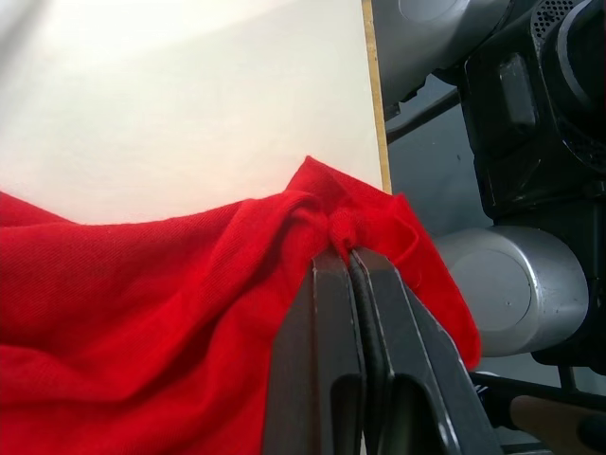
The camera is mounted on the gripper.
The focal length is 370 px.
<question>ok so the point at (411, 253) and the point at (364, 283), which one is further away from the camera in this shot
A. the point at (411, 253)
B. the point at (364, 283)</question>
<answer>A. the point at (411, 253)</answer>
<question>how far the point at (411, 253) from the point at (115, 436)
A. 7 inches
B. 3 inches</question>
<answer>B. 3 inches</answer>
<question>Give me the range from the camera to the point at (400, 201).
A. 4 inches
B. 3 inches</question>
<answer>A. 4 inches</answer>
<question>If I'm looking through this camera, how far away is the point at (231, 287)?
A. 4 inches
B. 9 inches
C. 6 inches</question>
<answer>A. 4 inches</answer>
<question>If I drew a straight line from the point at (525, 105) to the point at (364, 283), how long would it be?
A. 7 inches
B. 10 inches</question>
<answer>B. 10 inches</answer>
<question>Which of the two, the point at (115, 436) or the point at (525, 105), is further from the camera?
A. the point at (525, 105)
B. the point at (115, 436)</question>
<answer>A. the point at (525, 105)</answer>
